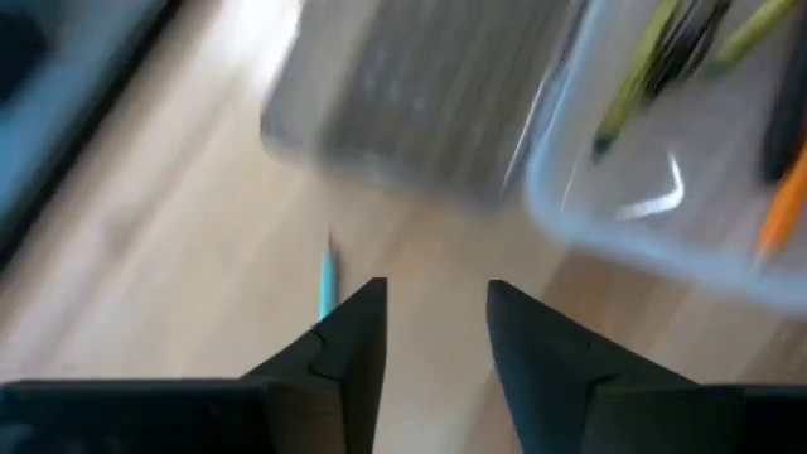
- Moving rightward in the image from the green pencil @ column 623, row 102, is the gripper heading toward or away from the orange pencil @ column 777, row 232?
= toward
- With the gripper at the image centre, which of its sides is more likely to bump the green pencil @ column 623, row 102, left or right?
= right
- If you cut out the light blue pencil @ column 329, row 278 and the orange pencil @ column 777, row 232 and pasted them in a row keeping their left-to-right order, which would be leftmost, the light blue pencil @ column 329, row 278 or the orange pencil @ column 777, row 232?
= the light blue pencil
